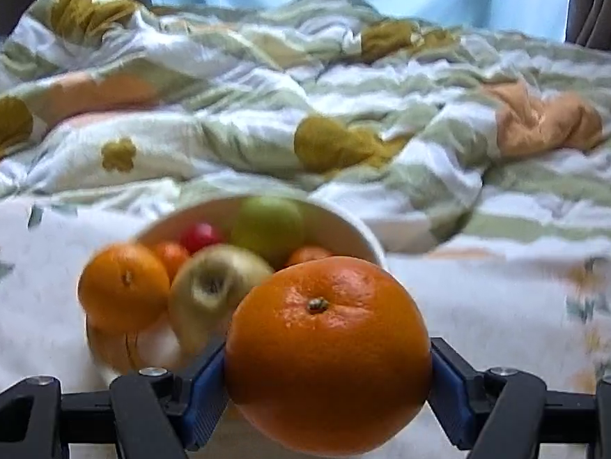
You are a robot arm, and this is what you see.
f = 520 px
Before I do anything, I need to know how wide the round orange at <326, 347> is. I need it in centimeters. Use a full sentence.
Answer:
The physical width of the round orange at <326, 347> comes out to 4.8 cm.
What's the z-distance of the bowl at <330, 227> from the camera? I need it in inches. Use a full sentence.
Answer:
Along the camera's viewing axis, the bowl at <330, 227> is 14.3 in out.
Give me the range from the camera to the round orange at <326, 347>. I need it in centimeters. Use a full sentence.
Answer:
The round orange at <326, 347> sits 11.0 cm from the camera.
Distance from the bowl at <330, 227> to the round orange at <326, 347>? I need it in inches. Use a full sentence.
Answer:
The distance separating the round orange at <326, 347> and the bowl at <330, 227> is roughly 10.0 in.
